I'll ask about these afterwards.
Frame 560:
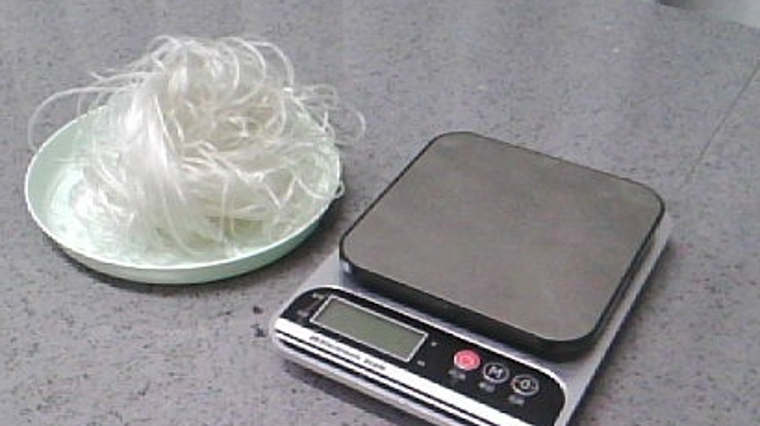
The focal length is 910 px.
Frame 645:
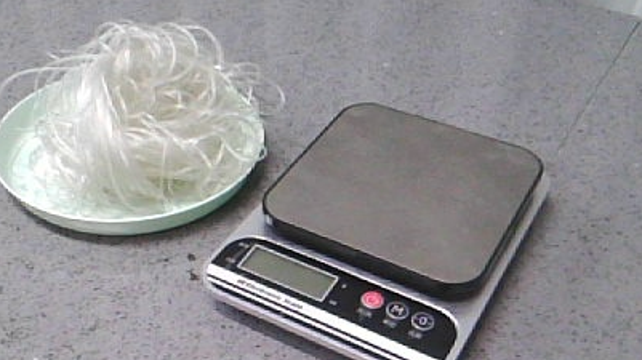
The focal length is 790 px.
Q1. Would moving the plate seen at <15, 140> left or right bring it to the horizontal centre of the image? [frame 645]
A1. Right.

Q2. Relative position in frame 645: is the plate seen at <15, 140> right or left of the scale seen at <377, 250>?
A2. Left.

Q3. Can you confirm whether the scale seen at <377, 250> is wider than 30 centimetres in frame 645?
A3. No.

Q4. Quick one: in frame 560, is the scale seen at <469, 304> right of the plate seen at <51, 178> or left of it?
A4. Right.

